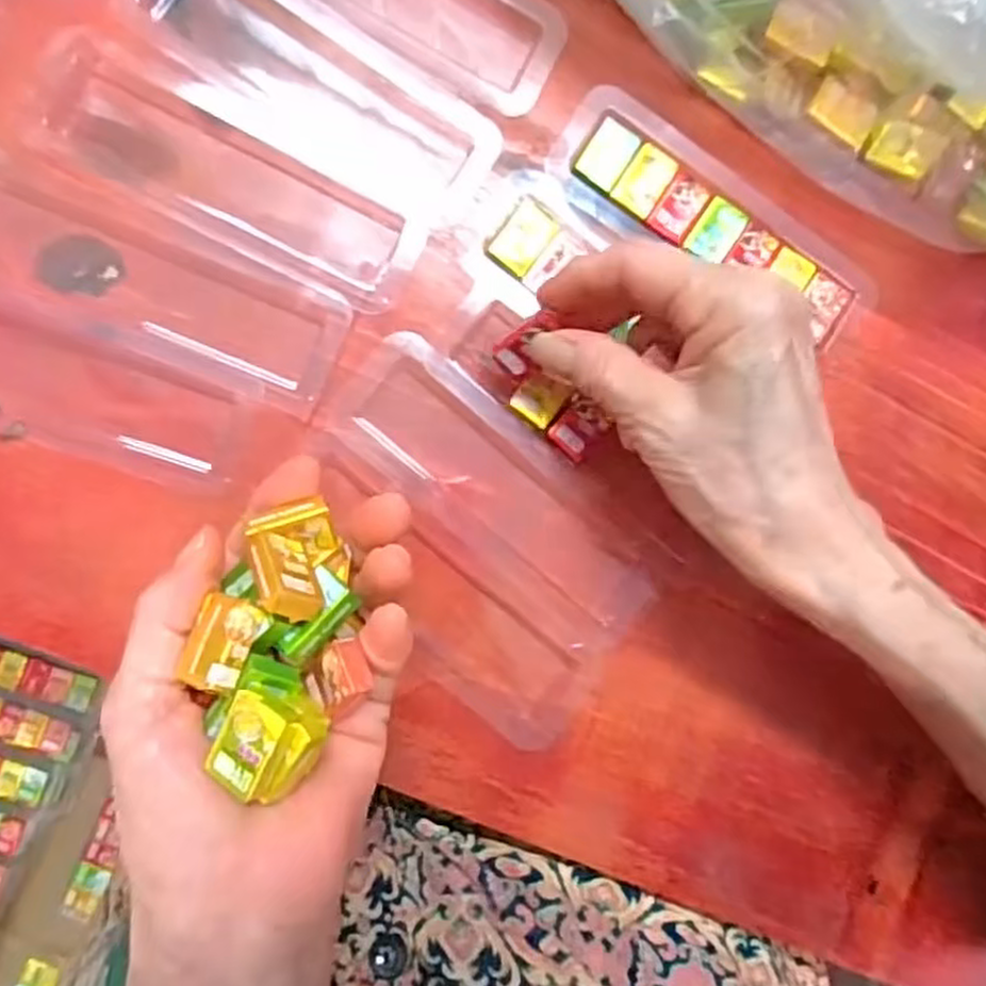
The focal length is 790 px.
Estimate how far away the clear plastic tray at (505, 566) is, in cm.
29.5
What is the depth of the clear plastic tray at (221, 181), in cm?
28.0
